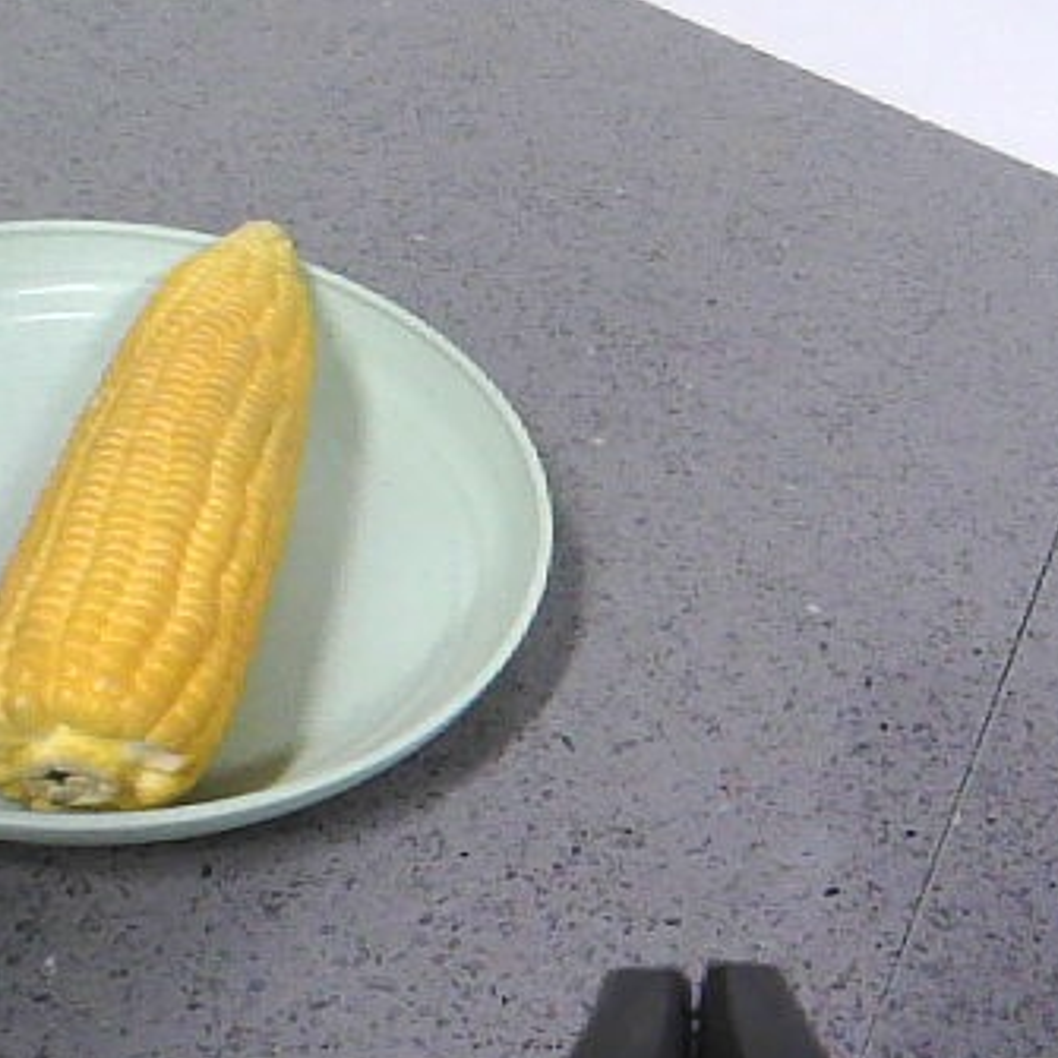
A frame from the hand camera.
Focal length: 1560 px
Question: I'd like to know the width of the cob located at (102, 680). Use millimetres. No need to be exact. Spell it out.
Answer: Forty-eight millimetres

